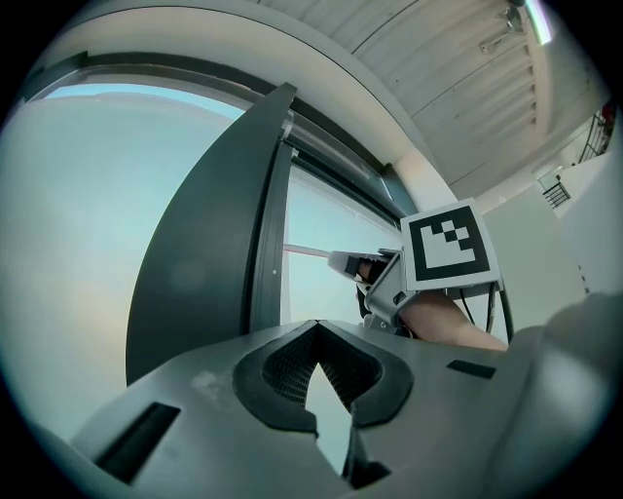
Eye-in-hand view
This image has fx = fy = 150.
The point at (278, 121) vs the point at (418, 299): is the first one nearer the camera? True or false? false
Distance of the point at (401, 266) from the lens? I need it in centimetres. 10.6cm
If you measured from the camera, would the point at (401, 342) or the point at (399, 255) be closer? the point at (401, 342)
